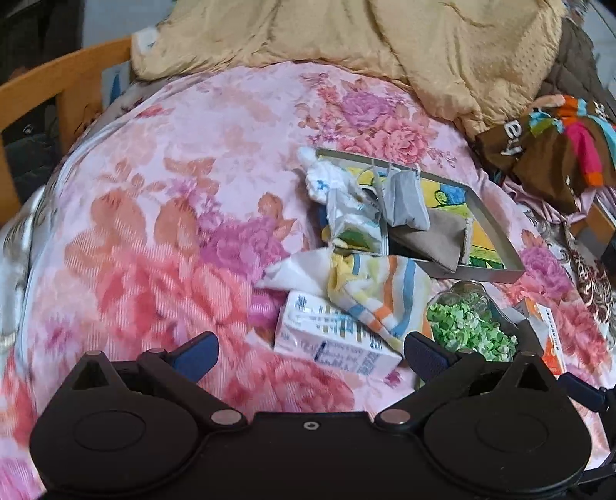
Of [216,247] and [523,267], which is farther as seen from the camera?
[523,267]

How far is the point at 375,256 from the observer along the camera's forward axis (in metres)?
0.330

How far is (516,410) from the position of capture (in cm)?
5.2

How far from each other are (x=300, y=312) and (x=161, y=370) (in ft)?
0.585

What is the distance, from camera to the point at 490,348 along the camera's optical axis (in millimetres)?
271

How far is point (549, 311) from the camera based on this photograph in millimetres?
345

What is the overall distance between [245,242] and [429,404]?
0.240 m

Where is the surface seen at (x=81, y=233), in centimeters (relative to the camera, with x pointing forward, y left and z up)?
(15.9, 16.8, 2.3)

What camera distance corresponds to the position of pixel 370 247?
1.103ft

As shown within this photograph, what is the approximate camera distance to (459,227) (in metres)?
0.376

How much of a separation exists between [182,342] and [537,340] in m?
0.367

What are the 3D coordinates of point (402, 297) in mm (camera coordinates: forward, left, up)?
(265, -87, -30)

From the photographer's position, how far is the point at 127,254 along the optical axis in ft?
0.580

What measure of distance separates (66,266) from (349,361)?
0.792 feet

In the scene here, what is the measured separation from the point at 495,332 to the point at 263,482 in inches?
13.02

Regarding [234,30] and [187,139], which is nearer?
[187,139]

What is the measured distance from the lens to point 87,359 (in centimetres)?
7.2

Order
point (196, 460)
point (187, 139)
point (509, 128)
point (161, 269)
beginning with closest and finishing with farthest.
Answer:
point (196, 460)
point (161, 269)
point (187, 139)
point (509, 128)

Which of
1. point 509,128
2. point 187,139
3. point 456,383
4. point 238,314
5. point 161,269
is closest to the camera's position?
point 456,383

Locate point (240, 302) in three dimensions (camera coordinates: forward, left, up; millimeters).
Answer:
(250, 64, -33)

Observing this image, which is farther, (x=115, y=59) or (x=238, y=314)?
(x=115, y=59)

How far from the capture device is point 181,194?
0.246 meters

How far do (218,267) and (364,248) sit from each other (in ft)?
0.550
